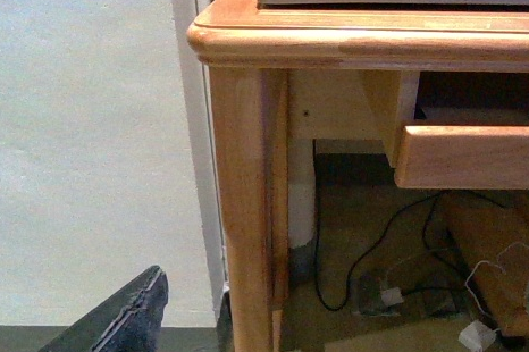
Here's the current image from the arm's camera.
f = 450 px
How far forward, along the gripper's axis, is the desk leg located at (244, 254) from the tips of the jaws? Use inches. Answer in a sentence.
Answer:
Measured along the approach axis, the fingertips are short of the desk leg located at (244, 254) by 9.7 in.
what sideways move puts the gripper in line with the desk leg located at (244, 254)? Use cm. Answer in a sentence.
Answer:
The TCP must translate sideways to align with the desk leg located at (244, 254), by 6.4 cm left.
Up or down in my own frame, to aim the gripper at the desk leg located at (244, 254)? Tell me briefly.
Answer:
You'd move down.
